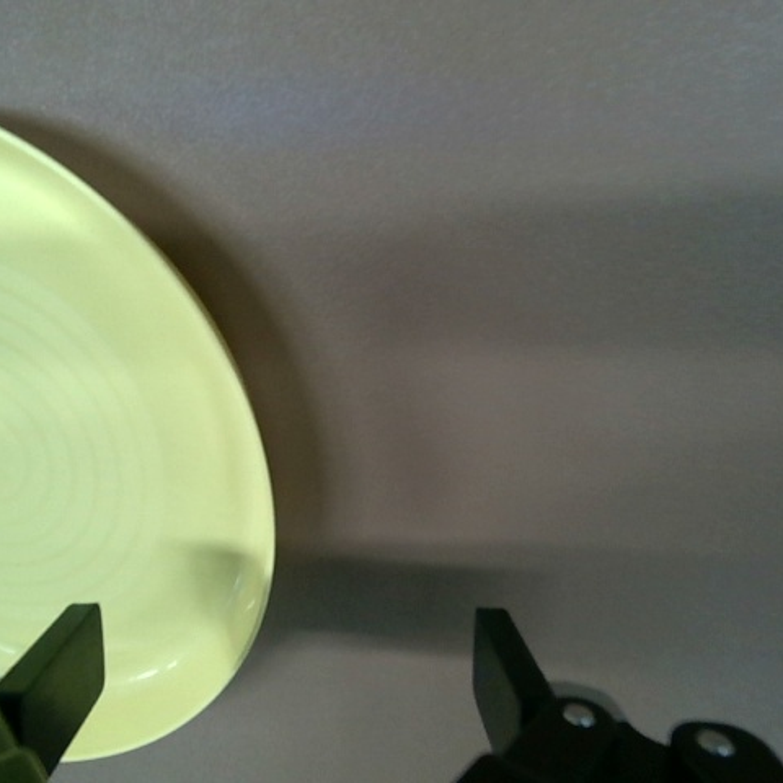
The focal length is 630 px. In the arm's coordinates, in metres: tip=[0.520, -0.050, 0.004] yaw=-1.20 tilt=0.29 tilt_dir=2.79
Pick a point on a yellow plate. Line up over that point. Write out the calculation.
Yellow plate: at (36, 441)
Spot straight below the gripper: (303, 600)
Error right in the image: about -0.071 m
Error up in the image: about 0.044 m
Image right, in the arm's axes = (cos(yaw), sin(yaw)) = (cos(-1.20), sin(-1.20)) = (0.362, -0.932)
Image up, in the arm's axes = (-sin(yaw), cos(yaw)) = (0.932, 0.362)
Move = error right * image right + error up * image up = -0.071 * (0.362, -0.932) + 0.044 * (0.932, 0.362) = (0.015, 0.082) m
Goal = tip + move = (0.520, -0.050) + (0.015, 0.082) = (0.535, 0.032) m
Distance to move = sqrt(0.015^2 + 0.082^2) = 0.083 m
Lined up to begin with (within 0.02 m)? 0.083 >= 0.02, so no
